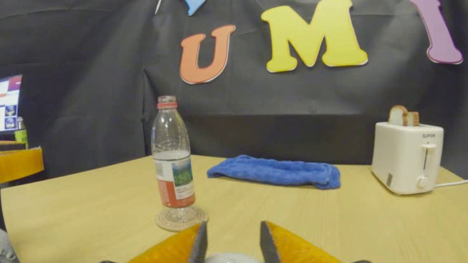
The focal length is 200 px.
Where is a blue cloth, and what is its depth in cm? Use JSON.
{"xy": [268, 171], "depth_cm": 53.0}
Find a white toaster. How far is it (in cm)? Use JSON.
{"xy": [406, 158], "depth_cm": 29.7}
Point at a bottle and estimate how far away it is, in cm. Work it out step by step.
Position in the image: (170, 134)
Edges: (154, 164), (190, 161)
Size in pixels = √((190 - 154)² + (164 - 161)²) = 36 px
Physical size ≈ 5.3 cm
Distance = focal length × physical size / size in pixels = 200 × 5.3 / 36 = 29.4 cm
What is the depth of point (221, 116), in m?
0.812
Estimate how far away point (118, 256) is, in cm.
18.6
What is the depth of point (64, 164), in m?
0.767
